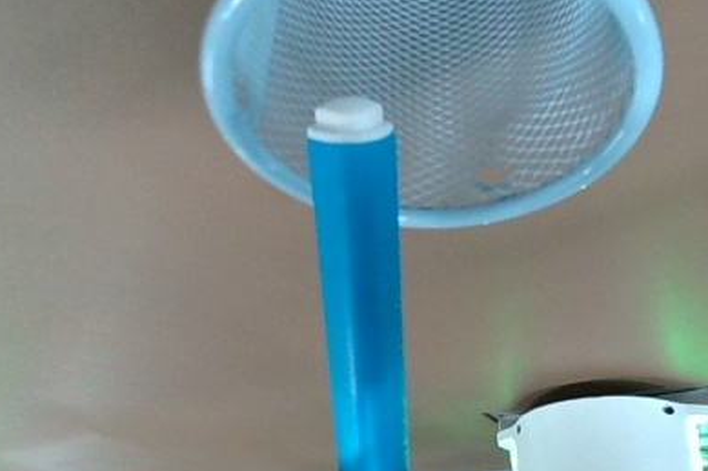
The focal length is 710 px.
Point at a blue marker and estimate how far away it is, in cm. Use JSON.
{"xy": [350, 137], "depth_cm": 10.8}
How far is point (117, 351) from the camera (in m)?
0.512
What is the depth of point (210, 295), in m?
0.430
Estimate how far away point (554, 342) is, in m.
0.479
